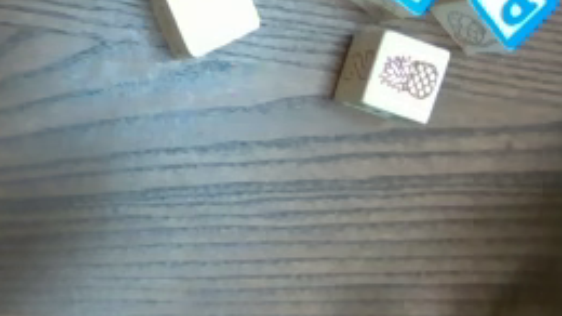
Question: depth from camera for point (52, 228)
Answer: 28.4 cm.

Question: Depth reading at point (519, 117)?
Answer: 35.3 cm or so.

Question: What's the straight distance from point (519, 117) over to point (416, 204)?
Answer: 6.3 cm or so.

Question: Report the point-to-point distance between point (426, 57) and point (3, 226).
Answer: approx 18.5 cm

